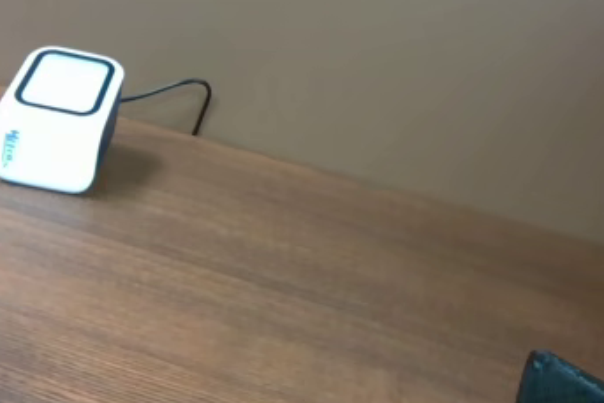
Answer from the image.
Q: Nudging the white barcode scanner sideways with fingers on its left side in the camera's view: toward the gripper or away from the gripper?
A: toward the gripper
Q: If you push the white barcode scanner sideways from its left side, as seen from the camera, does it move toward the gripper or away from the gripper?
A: toward the gripper
